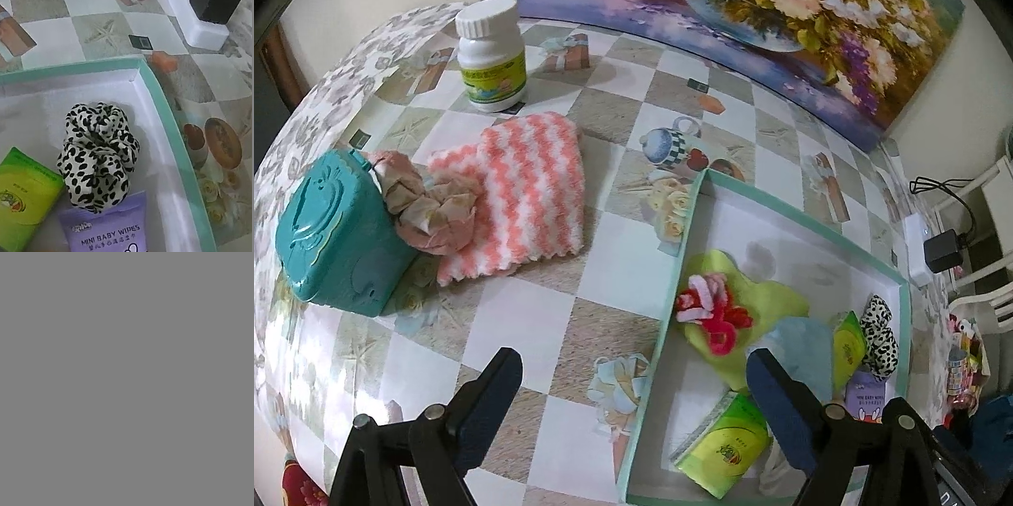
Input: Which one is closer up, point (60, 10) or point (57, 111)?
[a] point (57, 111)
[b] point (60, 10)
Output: a
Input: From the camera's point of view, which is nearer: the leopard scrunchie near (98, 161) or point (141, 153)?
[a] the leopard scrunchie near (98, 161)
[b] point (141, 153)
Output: a
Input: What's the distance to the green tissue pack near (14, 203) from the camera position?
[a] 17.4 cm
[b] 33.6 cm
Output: a
